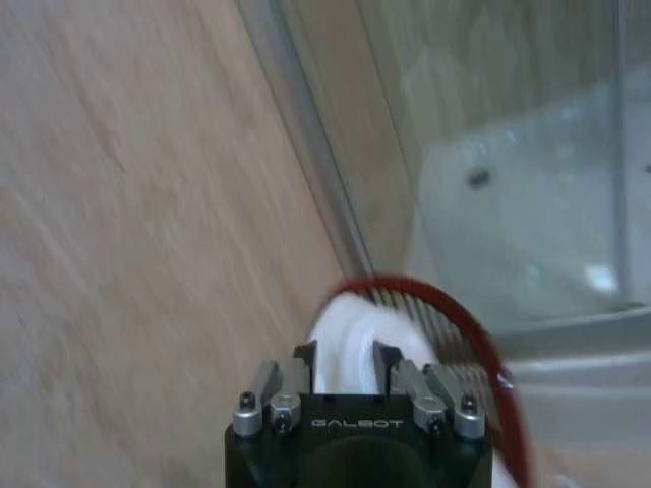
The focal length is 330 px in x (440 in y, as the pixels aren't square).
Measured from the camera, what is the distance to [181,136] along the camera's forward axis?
0.32m

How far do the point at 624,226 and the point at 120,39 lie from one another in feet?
1.93

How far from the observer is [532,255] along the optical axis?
48.3 cm

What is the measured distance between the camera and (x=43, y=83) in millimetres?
228

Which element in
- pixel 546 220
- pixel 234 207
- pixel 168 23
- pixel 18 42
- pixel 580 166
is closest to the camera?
pixel 18 42

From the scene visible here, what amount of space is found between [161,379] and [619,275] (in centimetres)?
57.4

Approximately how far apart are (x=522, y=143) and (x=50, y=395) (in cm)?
51.3

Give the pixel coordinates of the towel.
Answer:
[352,326]

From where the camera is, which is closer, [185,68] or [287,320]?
[185,68]

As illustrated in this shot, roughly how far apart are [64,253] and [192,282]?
4.24 inches

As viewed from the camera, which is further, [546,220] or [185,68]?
[546,220]

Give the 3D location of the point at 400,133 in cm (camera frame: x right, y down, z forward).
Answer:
(10.2, -12.2, 47.5)

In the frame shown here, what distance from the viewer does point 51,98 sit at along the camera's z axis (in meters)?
0.23

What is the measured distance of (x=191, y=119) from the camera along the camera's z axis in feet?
1.10

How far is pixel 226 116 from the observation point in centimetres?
37.6

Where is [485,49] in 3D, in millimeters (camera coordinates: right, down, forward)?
(189, -179, 398)

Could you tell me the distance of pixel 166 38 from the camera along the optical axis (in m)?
0.32

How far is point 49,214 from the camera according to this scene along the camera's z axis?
226 millimetres
